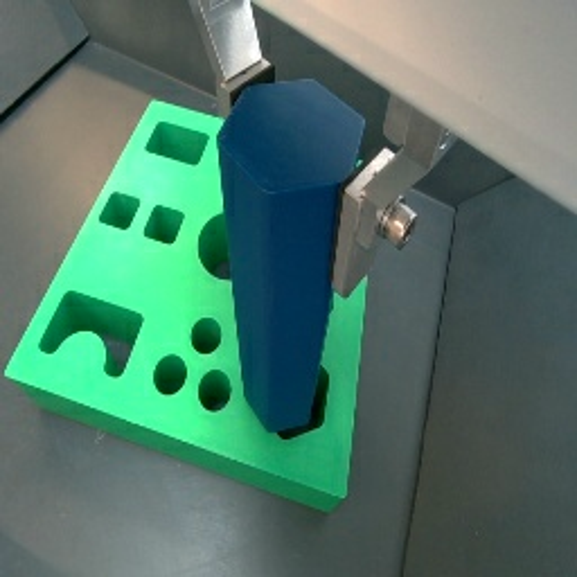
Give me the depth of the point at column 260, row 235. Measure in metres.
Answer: 0.126 metres
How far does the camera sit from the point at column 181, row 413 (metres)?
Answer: 0.226 metres
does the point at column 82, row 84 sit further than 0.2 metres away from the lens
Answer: yes
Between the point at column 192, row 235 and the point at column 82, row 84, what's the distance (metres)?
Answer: 0.271 metres
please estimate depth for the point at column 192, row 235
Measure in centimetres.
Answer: 28.5 centimetres
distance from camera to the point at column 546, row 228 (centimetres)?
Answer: 29.5 centimetres
